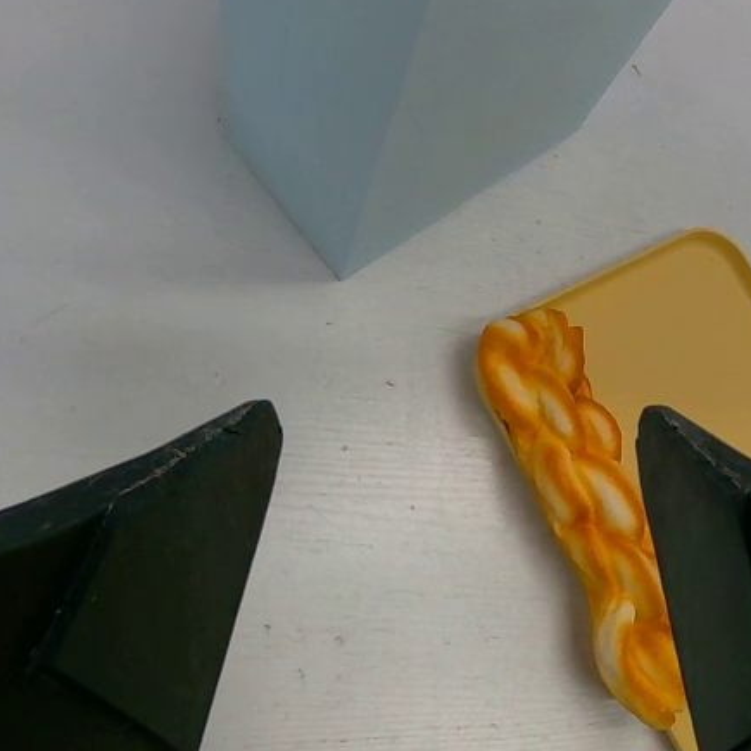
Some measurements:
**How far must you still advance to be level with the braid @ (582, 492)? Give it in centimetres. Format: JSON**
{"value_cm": 8.1}

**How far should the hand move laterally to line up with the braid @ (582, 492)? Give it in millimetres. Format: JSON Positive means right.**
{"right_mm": 58}

